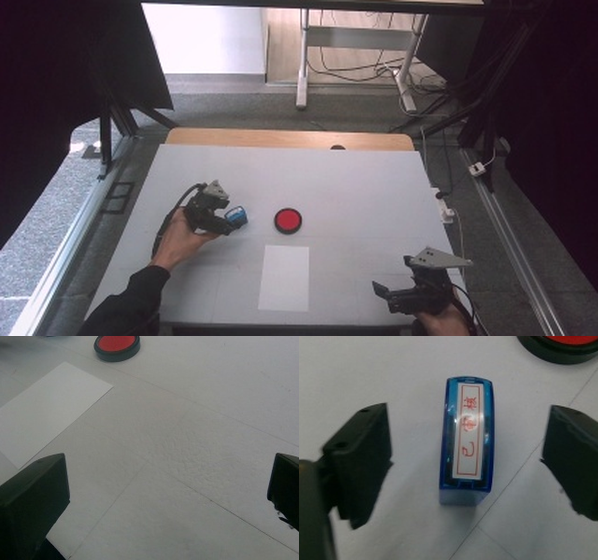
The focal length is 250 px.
From the lens, the blue rectangular stamp at (466,441) is about 9 cm away.
From the look of it, pixel (520,555) is 13 cm from the camera.
Pixel (350,475) lies at roughly 7 cm from the camera.
The estimated depth of pixel (454,367) from the camera is 16 cm.
Pixel (521,338) has a depth from the camera of 17 cm.
Looking through the camera, pixel (437,436) is about 15 cm away.
The camera depth at pixel (415,360) is 16 cm.
